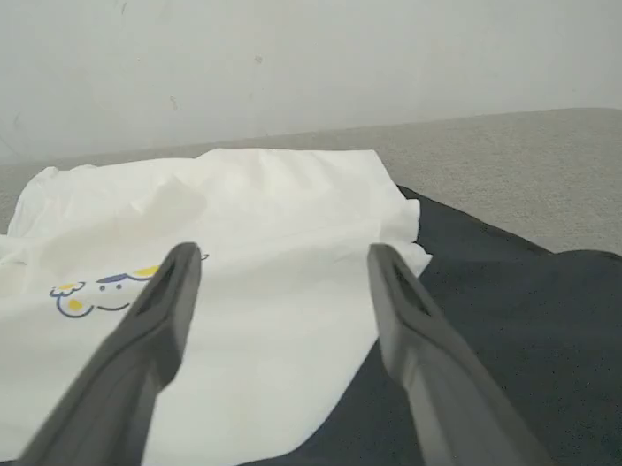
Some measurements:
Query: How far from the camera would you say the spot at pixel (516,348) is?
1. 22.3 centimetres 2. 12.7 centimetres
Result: 1
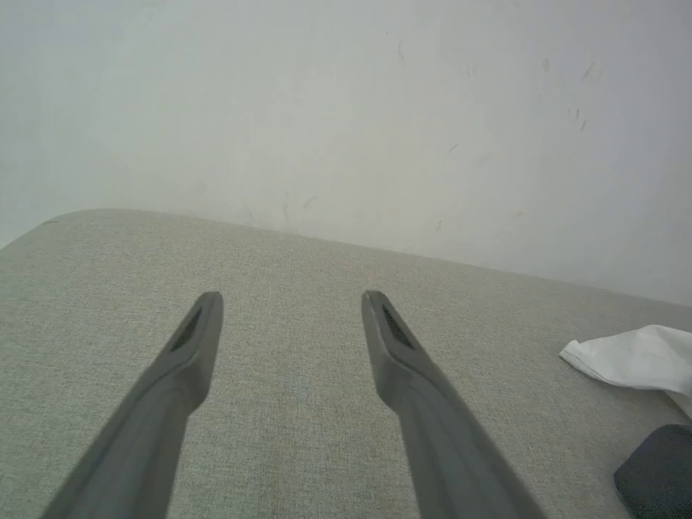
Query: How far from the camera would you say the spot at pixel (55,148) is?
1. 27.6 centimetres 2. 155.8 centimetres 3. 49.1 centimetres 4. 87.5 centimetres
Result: 3
